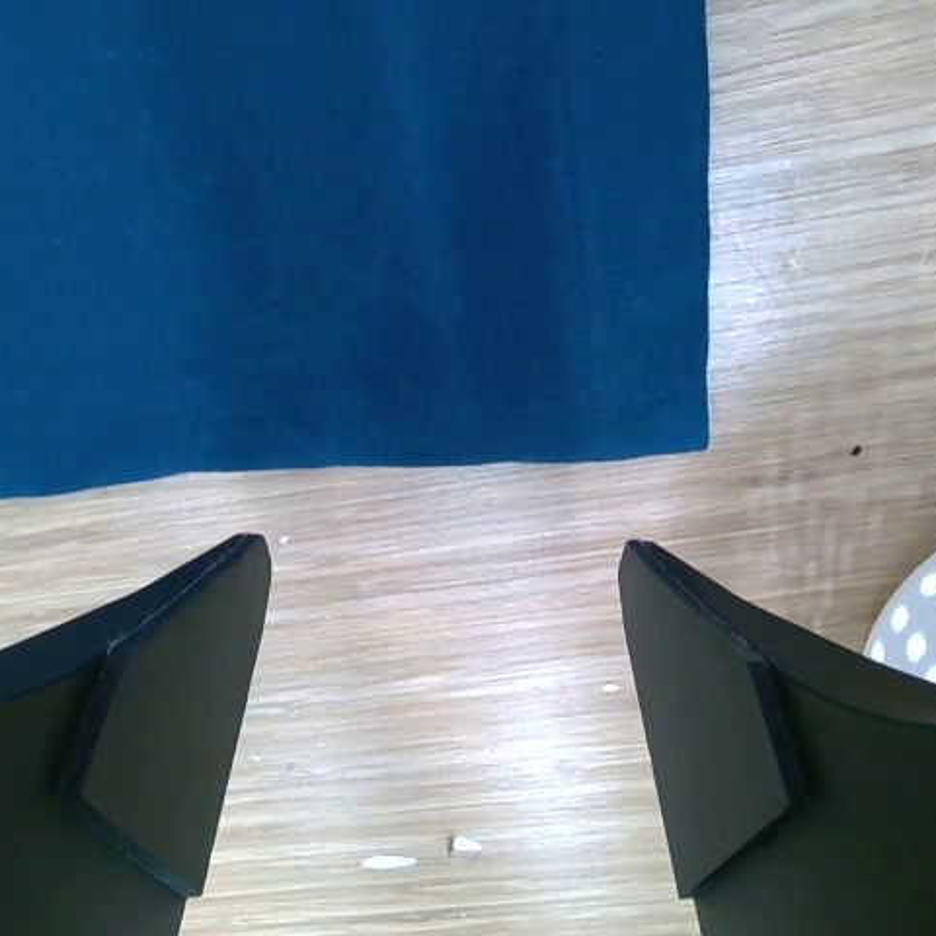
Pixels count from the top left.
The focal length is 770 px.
Before grasping the blue cloth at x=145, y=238, does the gripper need to go left?
yep

What's the approach-axis offset to the blue cloth from the fingertips? Roughly is fine. Answer in a sentence.
Ignoring sideways offset, the blue cloth is ahead of the fingertips along the gripper's axis by 7cm.

